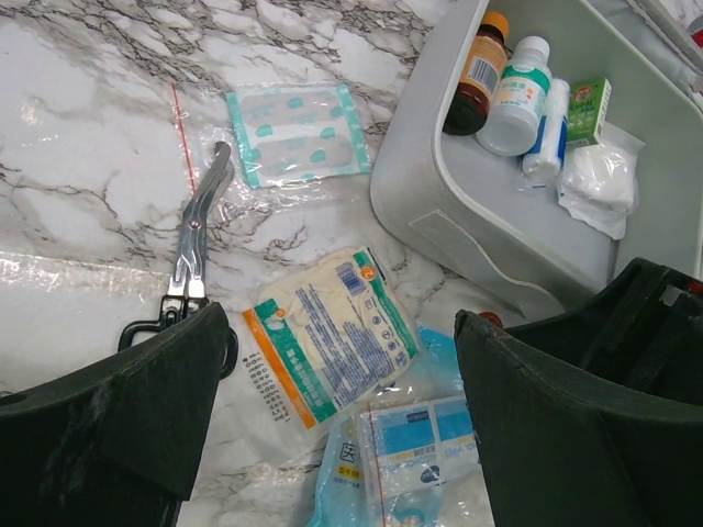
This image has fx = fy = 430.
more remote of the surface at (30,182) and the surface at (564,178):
surface at (564,178)
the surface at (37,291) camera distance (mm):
218
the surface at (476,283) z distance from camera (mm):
325
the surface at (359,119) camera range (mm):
317
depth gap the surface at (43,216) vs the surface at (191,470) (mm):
104
